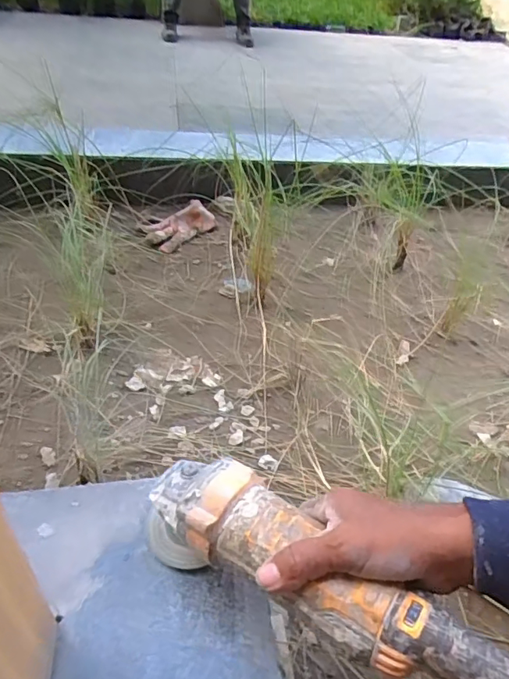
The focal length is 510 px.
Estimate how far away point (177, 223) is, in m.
1.056
